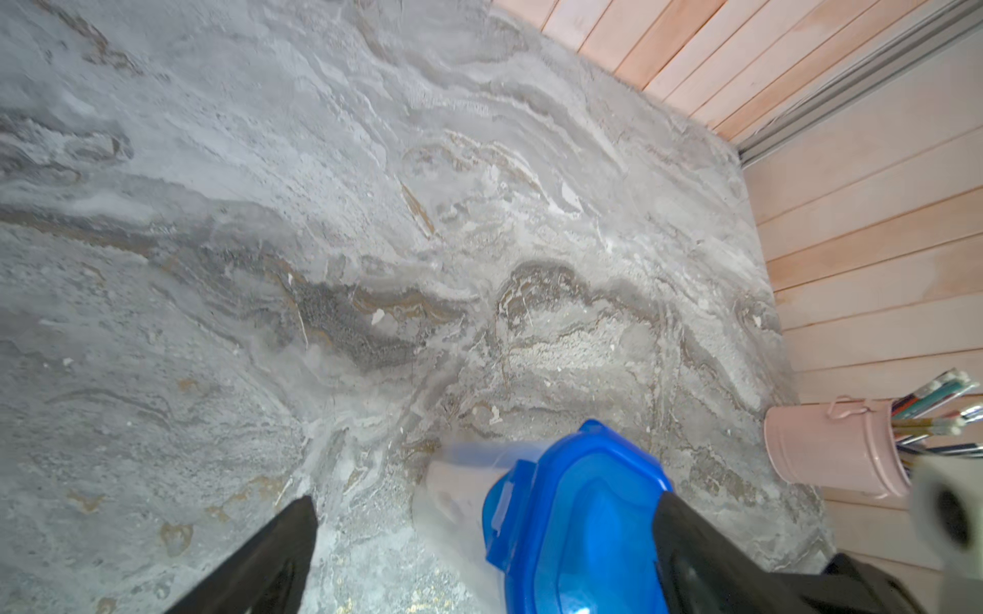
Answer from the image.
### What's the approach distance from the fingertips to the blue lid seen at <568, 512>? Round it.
0.02 metres.

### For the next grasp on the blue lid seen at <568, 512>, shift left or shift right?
Right.

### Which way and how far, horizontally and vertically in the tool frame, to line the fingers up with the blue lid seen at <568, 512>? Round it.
Right: 0.03 metres, down: 0.03 metres.

